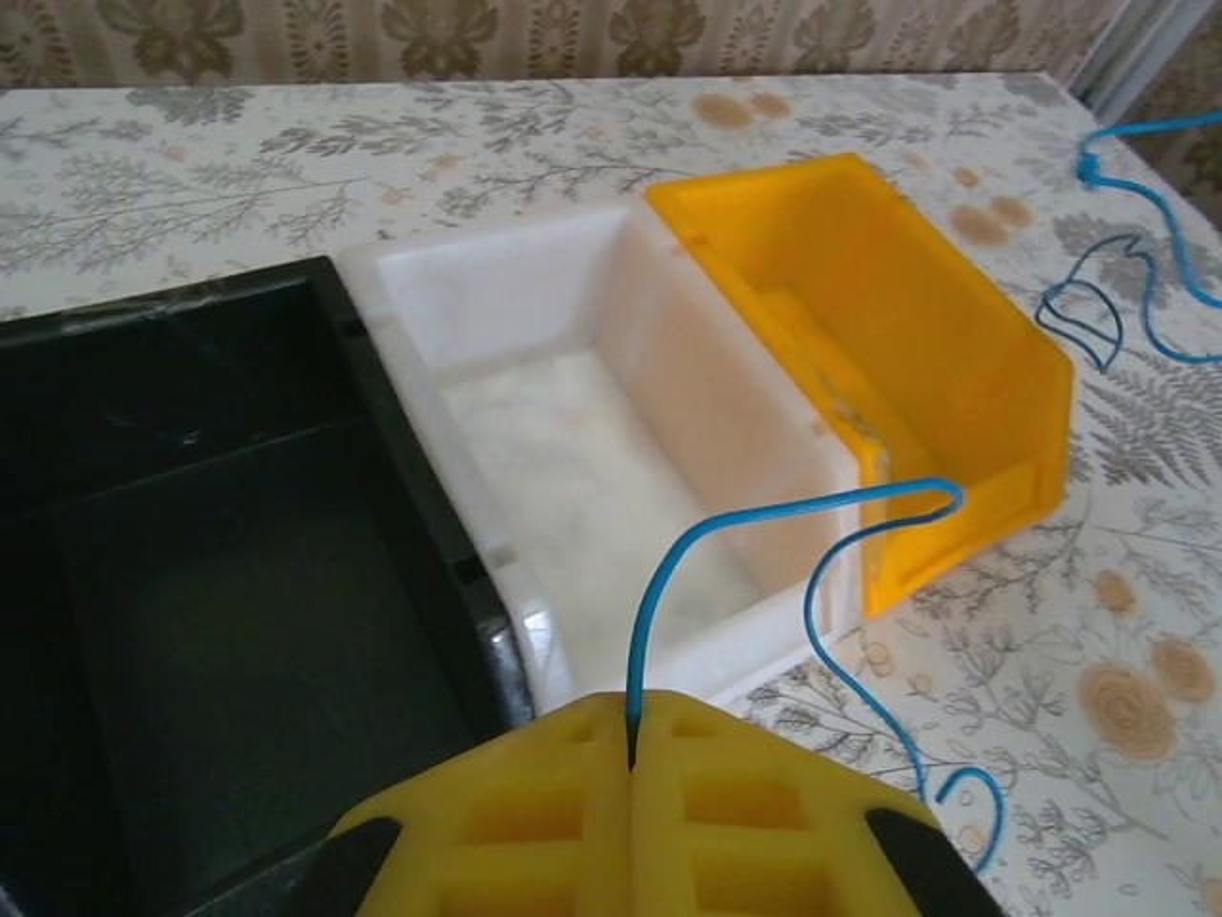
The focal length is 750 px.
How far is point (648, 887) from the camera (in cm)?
5.5
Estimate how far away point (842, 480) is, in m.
0.235
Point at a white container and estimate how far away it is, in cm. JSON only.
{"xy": [596, 405], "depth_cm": 32.8}
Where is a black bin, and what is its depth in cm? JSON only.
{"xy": [256, 621], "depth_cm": 24.9}
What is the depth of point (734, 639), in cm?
23.3
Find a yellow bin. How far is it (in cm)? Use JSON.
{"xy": [936, 381], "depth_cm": 33.6}
